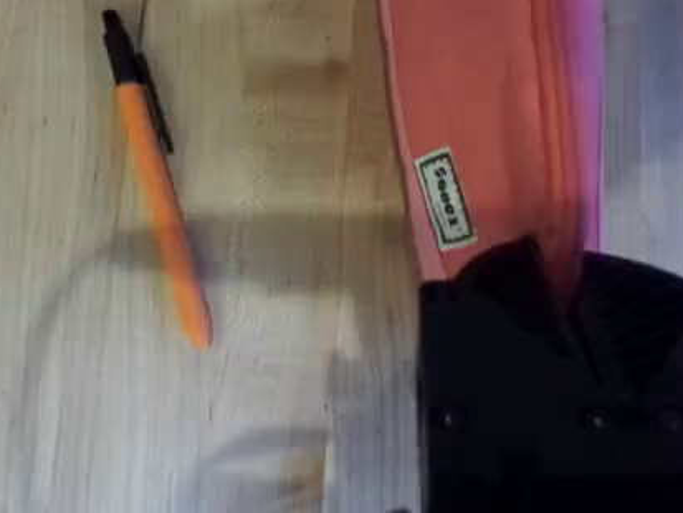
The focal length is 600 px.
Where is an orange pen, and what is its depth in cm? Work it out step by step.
Position in the image: (157, 207)
Endpoints: (112, 10), (207, 346)
Apparent size = √((207 − 112)² + (346 − 10)²) = 349 px
Physical size ≈ 14.6 cm
Distance from the camera = focal length × physical size / apparent size = 600 × 14.6 / 349 = 25.1 cm
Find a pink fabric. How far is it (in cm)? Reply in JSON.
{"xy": [480, 83], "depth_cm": 20.0}
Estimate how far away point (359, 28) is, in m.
0.27
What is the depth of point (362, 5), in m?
0.27
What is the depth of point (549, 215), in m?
0.19
